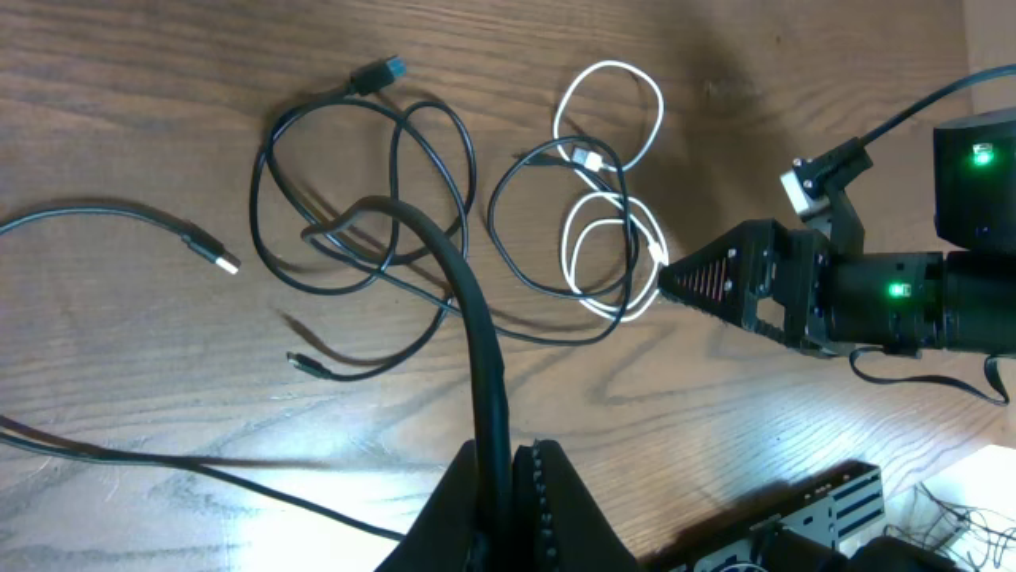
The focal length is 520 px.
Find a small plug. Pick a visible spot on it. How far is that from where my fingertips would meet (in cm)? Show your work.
Where the fingertips would meet: pixel (506, 469), depth: about 9.5 cm
Small plug: pixel (375, 77), depth: about 35.9 cm
Ahead = object depth - fingertip depth = 35.9 - 9.5 = 26.4 cm
Right of the fingertips: about -9.4 cm
Down from the fingertips: about -18.0 cm
Total distance = sqrt(ahead^2 + right^2 + down^2) = sqrt(26.4^2 + (-9.4)^2 + (-18.0)^2) = 33.3 cm
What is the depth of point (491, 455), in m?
0.082
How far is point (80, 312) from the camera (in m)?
0.287
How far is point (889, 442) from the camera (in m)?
0.631
